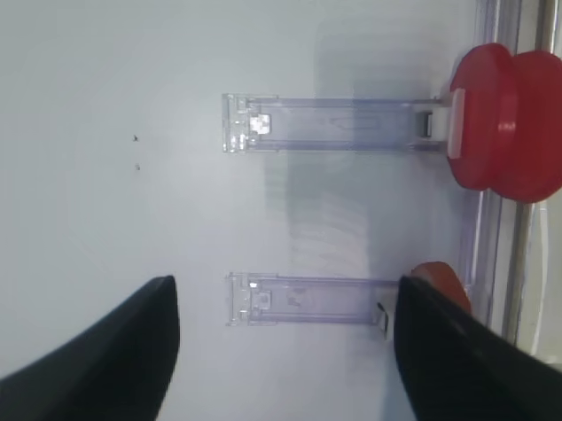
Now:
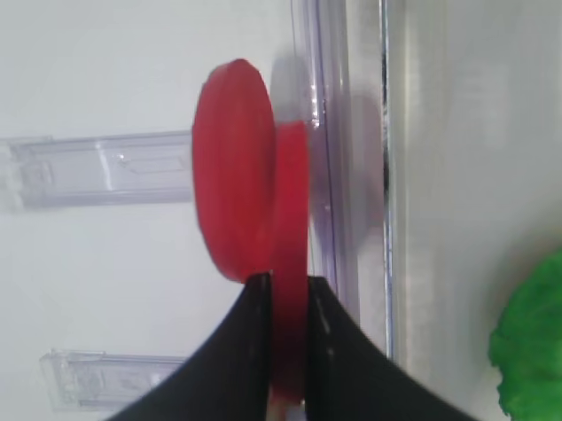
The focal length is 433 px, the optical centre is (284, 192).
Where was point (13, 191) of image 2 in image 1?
[234, 136]
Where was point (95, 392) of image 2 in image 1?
[262, 309]
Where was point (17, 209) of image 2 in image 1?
[233, 151]
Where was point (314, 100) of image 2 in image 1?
hidden
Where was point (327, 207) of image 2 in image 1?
hidden
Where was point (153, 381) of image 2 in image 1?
[316, 299]
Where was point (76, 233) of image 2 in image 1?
[279, 173]
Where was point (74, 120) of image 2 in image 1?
[301, 85]
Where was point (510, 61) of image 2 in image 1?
out of view
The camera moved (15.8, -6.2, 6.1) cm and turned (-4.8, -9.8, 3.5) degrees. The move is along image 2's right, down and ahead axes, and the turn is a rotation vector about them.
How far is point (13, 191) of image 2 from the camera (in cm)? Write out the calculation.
Match in image 1: (234, 136)
Lens distortion: small
Without the rotation = (234, 136) rotated by (4.8, 9.8, -3.5) degrees = (304, 100)
Shift in x = 304 - 13 = 291 px
Pixels from centre = 304 - 284 = 20 px
Depth = (focal length * move right - pixels from centre * move ahead) / shift = (433 * 15.8 - 20 * 6.1) / 291 = (6841.4 - 122) / 291 = 6719.4 / 291 = 23.1 cm
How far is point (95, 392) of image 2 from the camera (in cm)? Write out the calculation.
Match in image 1: (262, 309)
Lens distortion: small
Without the rotation = (262, 309) rotated by (4.8, 9.8, -3.5) degrees = (342, 270)
Shift in x = 342 - 95 = 247 px
Pixels from centre = 342 - 284 = 58 px
Depth = (focal length * move right - pixels from centre * move ahead) / shift = (433 * 15.8 - 58 * 6.1) / 247 = (6841.4 - 353.8) / 247 = 6487.6 / 247 = 26.3 cm
